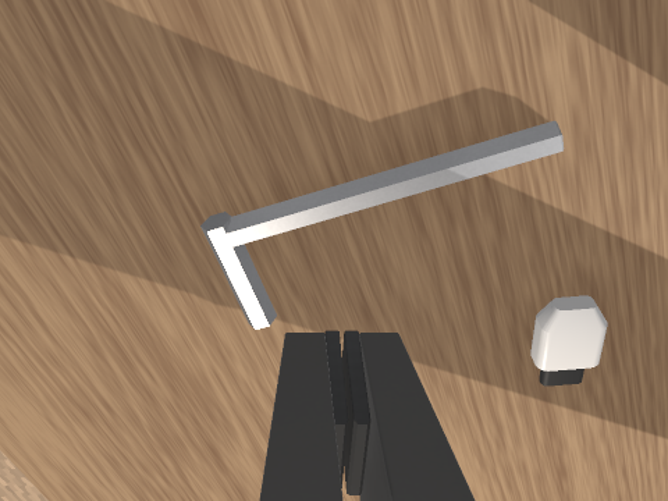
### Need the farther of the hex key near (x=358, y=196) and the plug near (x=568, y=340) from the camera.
plug

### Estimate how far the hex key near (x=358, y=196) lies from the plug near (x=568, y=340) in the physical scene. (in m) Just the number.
0.073

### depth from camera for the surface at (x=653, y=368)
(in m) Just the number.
0.200

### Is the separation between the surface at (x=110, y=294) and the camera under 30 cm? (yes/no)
yes

